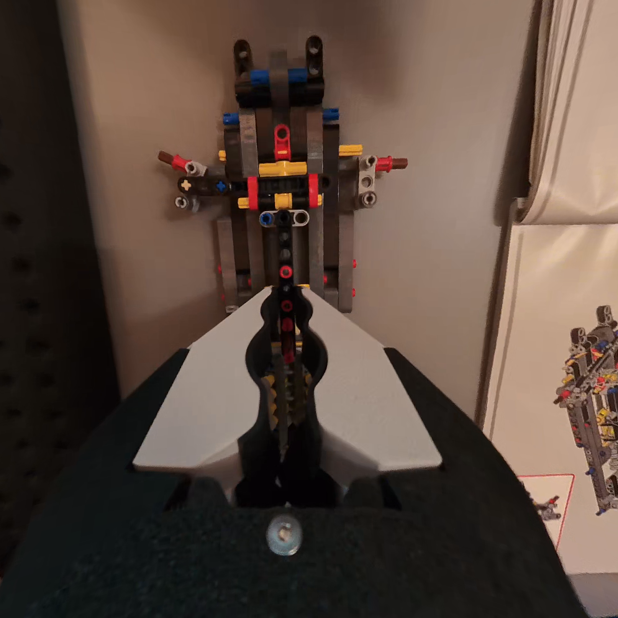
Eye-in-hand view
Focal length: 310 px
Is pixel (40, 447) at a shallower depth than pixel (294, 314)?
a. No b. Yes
a

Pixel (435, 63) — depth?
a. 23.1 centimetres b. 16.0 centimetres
b

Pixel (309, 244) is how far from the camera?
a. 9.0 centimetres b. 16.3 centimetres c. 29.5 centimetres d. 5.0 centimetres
b

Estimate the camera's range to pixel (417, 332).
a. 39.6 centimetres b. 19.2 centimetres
b

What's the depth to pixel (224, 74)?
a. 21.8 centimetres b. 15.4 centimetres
b

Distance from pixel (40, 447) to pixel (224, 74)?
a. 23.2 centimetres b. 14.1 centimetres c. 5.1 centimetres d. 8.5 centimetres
a

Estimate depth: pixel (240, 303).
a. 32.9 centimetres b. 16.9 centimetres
b

